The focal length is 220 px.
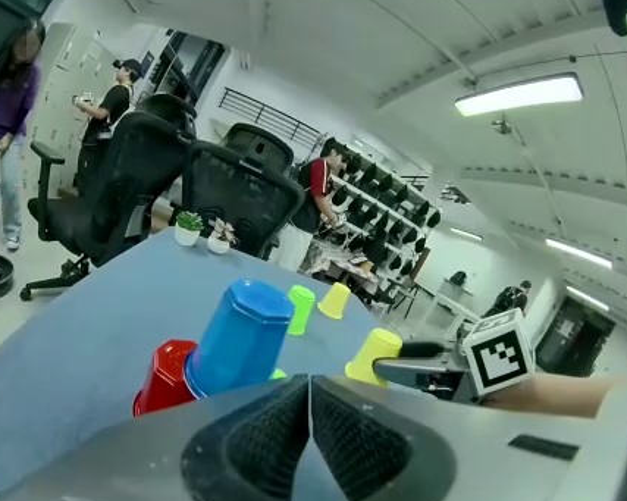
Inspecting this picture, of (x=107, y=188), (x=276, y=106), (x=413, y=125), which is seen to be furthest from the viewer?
(x=276, y=106)

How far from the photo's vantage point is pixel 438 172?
3.47 metres

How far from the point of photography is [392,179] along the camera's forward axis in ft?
8.89

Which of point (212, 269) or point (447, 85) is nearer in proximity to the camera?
point (212, 269)

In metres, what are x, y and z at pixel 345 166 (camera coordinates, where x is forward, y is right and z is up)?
(2.629, 0.394, 1.021)

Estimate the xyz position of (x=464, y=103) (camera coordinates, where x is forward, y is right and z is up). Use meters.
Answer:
(1.670, 1.404, 1.383)

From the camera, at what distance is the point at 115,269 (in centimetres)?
30.5

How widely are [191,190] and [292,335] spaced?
0.79m

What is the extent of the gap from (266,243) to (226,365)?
3.104ft

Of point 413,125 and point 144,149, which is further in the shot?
point 413,125

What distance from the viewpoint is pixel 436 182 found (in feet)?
11.46

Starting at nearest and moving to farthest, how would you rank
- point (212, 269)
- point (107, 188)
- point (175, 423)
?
1. point (175, 423)
2. point (212, 269)
3. point (107, 188)

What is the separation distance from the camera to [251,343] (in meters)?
0.13

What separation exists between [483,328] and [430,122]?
11.472ft

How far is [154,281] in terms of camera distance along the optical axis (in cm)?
34.3

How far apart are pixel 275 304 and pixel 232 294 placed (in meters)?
0.03

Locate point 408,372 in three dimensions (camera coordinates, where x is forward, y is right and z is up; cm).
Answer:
(24.2, 12.0, -15.0)

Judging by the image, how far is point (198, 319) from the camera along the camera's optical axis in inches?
12.41

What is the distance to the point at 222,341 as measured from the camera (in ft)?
0.41

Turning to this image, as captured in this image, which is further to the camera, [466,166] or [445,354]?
[466,166]

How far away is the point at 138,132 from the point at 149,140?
6.5 centimetres

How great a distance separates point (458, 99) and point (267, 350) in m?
2.59

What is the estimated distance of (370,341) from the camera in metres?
0.31
